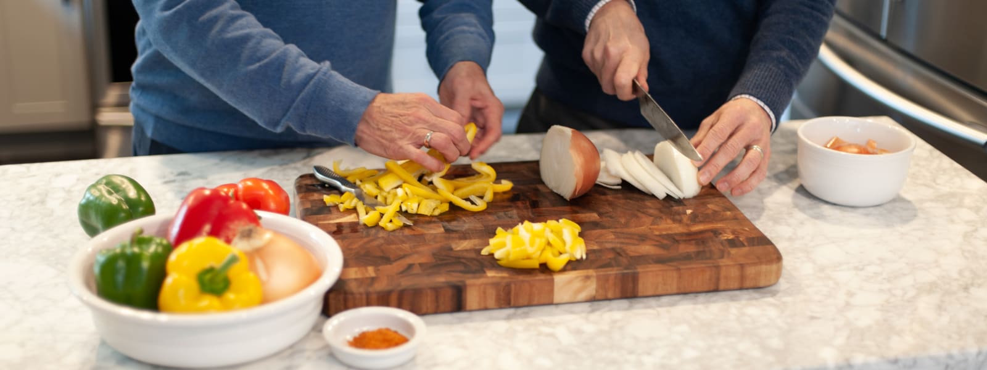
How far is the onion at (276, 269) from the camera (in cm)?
91.9
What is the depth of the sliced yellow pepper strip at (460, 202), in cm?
128.3
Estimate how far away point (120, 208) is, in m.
1.155
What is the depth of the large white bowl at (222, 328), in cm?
89.2
